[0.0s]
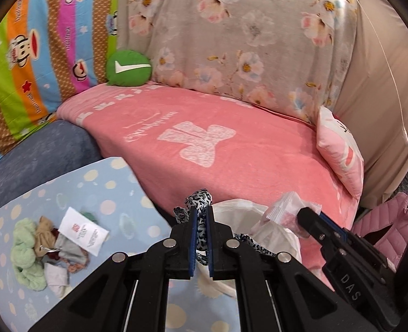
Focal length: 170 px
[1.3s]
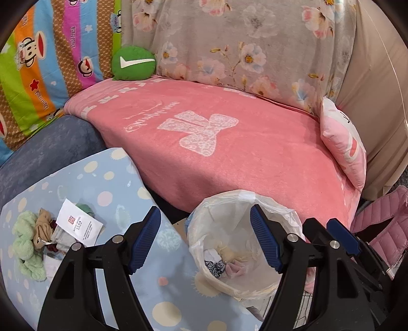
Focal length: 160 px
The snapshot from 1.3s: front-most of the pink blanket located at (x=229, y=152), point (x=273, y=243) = point (x=273, y=243)
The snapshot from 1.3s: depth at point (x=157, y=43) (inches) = 34
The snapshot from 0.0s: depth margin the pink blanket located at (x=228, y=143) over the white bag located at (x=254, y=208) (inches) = 7
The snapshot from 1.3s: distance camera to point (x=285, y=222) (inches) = 13
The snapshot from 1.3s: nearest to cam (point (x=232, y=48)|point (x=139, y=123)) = point (x=139, y=123)
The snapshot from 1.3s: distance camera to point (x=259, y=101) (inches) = 31
